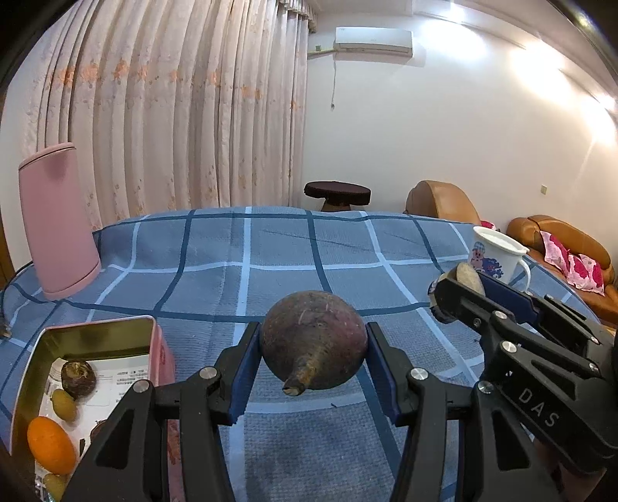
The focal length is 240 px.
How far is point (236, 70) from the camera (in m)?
1.110
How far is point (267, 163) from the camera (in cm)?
192.4
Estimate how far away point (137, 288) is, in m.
0.262
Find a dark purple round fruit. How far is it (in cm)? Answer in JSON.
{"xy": [313, 340], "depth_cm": 8.8}
